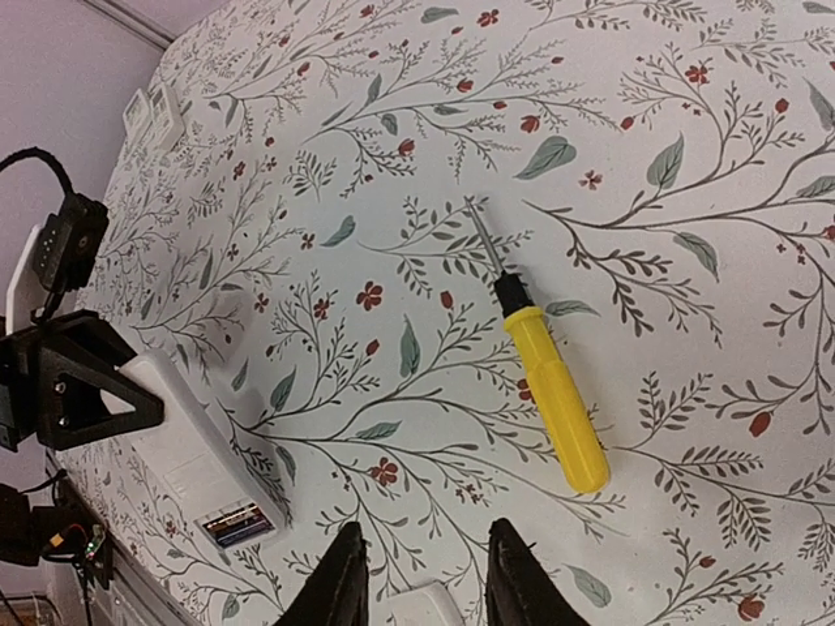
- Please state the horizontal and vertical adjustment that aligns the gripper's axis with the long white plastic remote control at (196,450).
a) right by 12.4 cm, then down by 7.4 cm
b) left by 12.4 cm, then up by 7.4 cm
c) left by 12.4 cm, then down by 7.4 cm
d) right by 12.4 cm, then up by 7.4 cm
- c
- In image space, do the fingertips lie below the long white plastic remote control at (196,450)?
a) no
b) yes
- b
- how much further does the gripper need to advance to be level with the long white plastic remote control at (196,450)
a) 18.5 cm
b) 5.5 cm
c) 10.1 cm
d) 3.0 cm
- c
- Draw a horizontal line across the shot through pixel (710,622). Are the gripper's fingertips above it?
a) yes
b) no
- a
